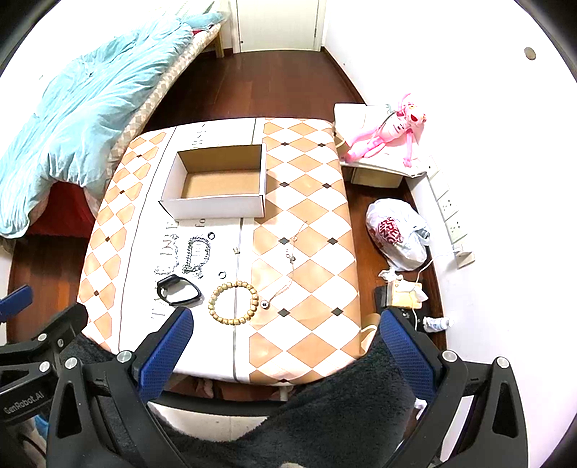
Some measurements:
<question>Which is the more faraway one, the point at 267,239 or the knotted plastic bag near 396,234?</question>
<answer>The knotted plastic bag near 396,234, I'd say.</answer>
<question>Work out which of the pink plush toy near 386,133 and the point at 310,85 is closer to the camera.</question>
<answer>I'd say the pink plush toy near 386,133.</answer>
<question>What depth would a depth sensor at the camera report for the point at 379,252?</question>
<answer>85.6 centimeters, roughly.</answer>
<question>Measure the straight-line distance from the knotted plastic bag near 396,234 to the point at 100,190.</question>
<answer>Approximately 93.5 centimeters.</answer>
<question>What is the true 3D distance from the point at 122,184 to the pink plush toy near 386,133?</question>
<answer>They're about 96.2 centimeters apart.</answer>
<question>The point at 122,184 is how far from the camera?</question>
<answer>42.5 centimeters from the camera.</answer>
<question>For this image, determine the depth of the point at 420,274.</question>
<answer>The camera is 81.5 centimeters from the point at 420,274.</answer>
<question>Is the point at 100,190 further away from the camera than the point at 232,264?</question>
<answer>yes</answer>
